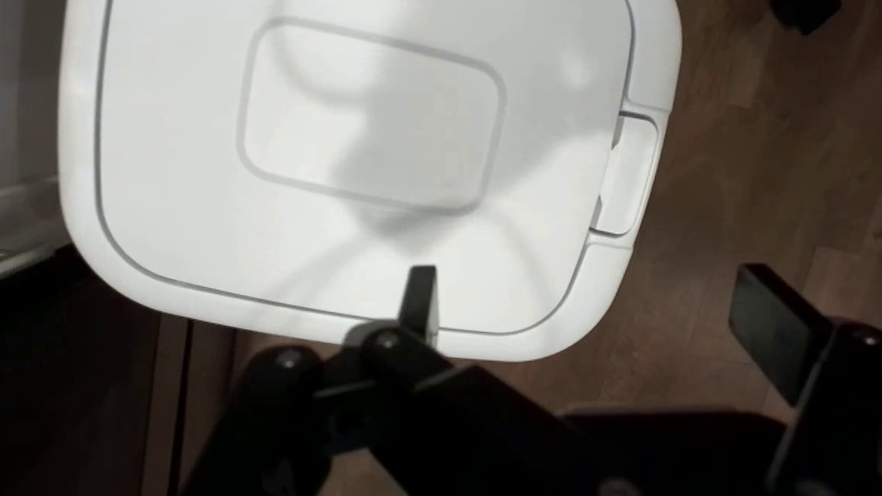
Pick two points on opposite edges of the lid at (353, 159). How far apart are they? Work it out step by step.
Actual size ≈ 39.0 cm
Endpoints: (59, 159), (658, 159)
Size in the image = 658 − 59 = 599 px
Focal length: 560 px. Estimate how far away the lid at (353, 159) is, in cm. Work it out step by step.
Depth = focal length × actual size ÷ size in the image = 560 × 39.0 ÷ 599 = 36.5 cm
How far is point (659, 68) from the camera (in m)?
0.387
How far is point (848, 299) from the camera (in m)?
1.135
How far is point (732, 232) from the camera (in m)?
1.068
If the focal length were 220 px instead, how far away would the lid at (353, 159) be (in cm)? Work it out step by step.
Depth = focal length × actual size ÷ size in the image = 220 × 39.0 ÷ 599 = 14.3 cm
